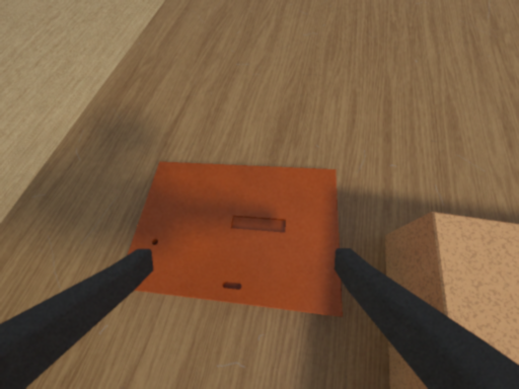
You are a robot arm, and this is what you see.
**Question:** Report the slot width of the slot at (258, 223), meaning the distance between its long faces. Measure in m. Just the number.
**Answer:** 0.010

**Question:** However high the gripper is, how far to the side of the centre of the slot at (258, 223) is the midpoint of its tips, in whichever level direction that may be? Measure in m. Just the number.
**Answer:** 0.033

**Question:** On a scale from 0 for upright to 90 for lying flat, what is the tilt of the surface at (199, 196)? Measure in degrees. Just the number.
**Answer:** 90

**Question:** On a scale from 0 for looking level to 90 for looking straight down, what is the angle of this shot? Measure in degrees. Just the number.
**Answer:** 65

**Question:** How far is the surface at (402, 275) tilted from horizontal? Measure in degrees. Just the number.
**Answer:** 90

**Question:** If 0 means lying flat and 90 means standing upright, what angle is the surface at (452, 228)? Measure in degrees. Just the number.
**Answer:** 0

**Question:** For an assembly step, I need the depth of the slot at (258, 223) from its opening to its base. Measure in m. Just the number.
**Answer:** 0.004

